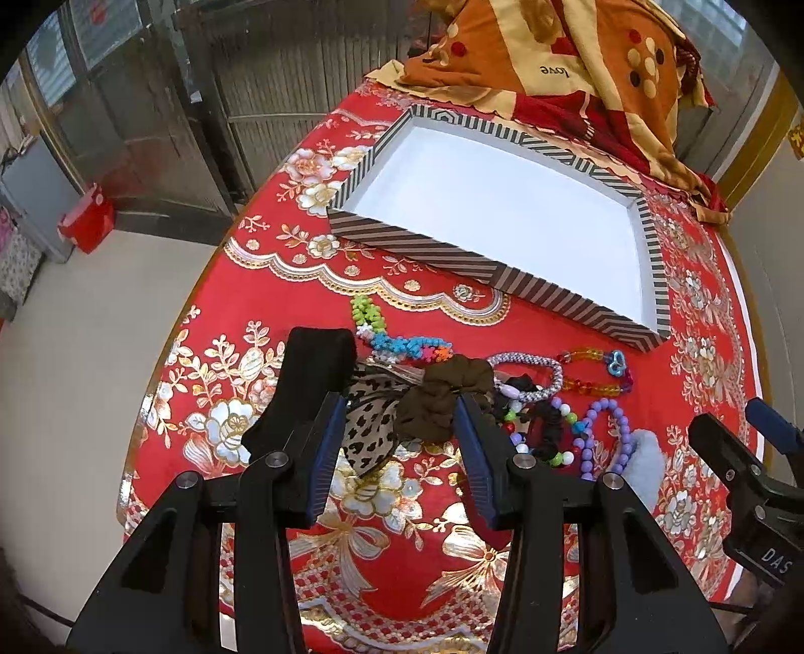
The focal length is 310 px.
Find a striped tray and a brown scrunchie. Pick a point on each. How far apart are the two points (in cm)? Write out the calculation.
Striped tray: pixel (350, 226), depth: about 24.6 cm
Brown scrunchie: pixel (425, 409), depth: about 17.5 cm
Gap in the image plane: about 14.3 cm
Depth gap = 24.6 - 17.5 = 7.1 cm
Distance = sqrt(gap in the image plane^2 + depth gap^2) = sqrt(14.3^2 + 7.1^2) = 16.0 cm
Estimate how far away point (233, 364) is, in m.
0.218
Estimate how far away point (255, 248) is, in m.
0.257
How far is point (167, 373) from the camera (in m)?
0.200
